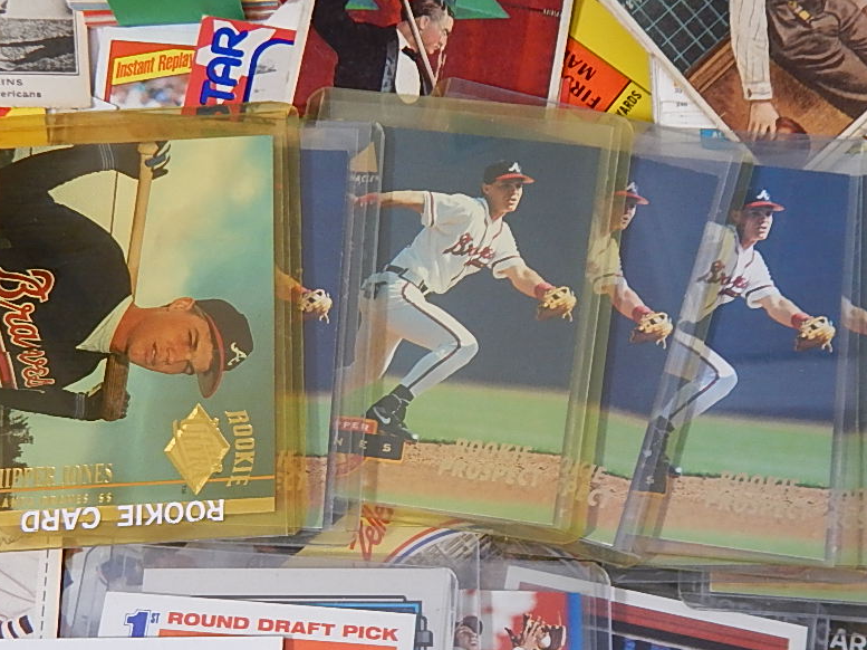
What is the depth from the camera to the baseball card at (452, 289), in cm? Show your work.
Opposite edges: (472, 99), (472, 526)
True span across the view ≈ 9.4 cm
Span in the image = 526 − 99 = 427 px
Focal length ≈ 1130 px
Distance from the camera = focal length × true span ÷ span in the image = 1130 × 9.4 ÷ 427 = 24.9 cm
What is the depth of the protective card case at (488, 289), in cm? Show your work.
Opposite edges: (468, 101), (468, 525)
True span across the view ≈ 9.3 cm
Span in the image = 525 − 101 = 424 px
Distance from the camera = focal length × true span ÷ span in the image = 1130 × 9.3 ÷ 424 = 24.8 cm
